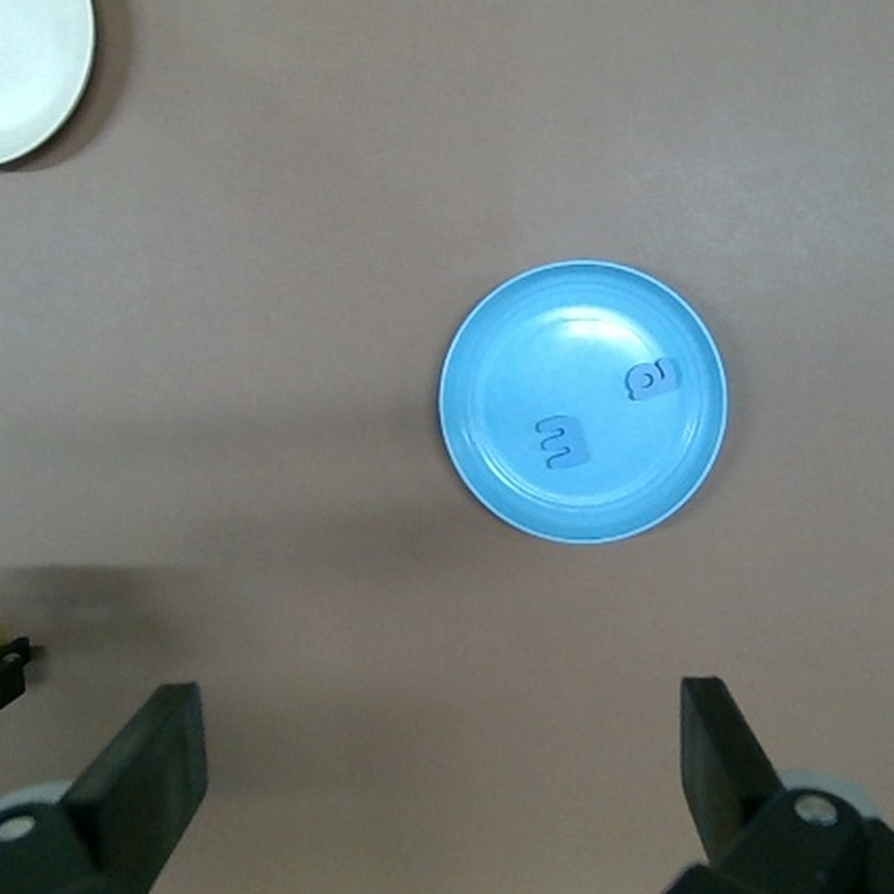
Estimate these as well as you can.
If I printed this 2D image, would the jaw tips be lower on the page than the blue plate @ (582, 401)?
Yep.

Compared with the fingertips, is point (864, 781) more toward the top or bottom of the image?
Bottom.

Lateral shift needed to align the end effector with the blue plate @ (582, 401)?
Right by 7.5 centimeters.

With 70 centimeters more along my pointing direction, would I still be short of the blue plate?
Nope.

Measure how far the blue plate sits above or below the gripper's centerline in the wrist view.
Up by 0.7 centimeters.

